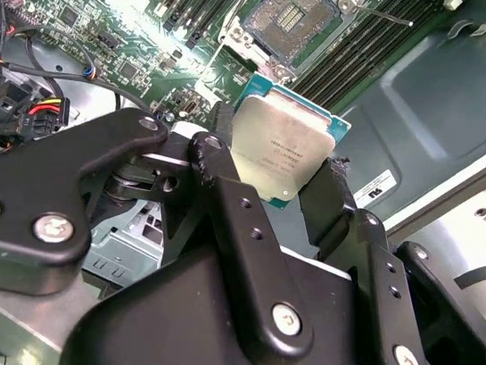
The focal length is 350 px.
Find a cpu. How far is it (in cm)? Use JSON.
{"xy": [283, 148], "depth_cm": 14.6}
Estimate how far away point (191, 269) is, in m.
0.070
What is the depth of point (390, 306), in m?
0.079
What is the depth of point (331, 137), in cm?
14.2
